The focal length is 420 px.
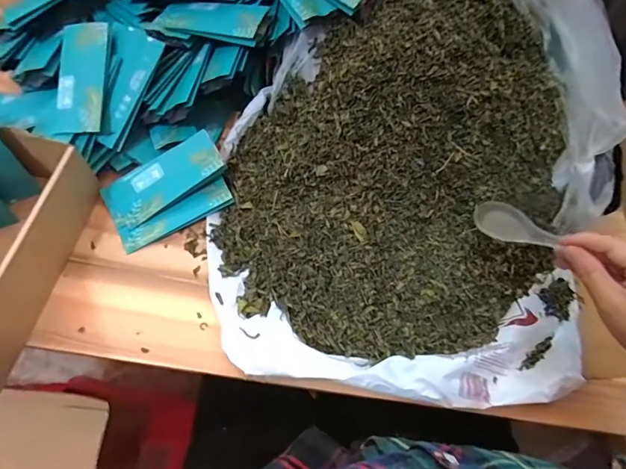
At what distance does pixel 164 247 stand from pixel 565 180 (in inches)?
18.39

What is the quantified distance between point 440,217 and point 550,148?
14.3 cm

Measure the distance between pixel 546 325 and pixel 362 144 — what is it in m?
0.27

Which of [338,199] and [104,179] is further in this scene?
[104,179]

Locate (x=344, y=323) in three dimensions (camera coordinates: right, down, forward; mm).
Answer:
(32, 91, 422)

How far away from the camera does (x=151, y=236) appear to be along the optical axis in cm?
48.0

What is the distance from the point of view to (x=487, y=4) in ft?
1.50

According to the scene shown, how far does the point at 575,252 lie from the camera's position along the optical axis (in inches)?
13.50

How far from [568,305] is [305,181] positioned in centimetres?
31.5

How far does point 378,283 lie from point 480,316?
11.1 cm

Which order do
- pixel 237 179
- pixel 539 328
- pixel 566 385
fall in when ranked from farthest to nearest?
pixel 237 179, pixel 539 328, pixel 566 385

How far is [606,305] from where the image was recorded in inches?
12.85

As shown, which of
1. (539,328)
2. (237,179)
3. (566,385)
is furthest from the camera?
(237,179)

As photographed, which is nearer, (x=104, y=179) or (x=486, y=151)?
(x=486, y=151)

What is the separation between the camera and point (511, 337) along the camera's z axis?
419 mm

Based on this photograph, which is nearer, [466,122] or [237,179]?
[466,122]

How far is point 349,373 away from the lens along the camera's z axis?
0.38 meters

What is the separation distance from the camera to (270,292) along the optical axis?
1.437 ft

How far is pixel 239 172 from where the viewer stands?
0.50 meters

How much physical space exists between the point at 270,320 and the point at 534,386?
0.873ft

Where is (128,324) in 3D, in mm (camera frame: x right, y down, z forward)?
(-196, 96, 441)

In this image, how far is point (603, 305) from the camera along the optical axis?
1.077 feet

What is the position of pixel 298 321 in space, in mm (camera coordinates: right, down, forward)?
(-15, 89, 425)
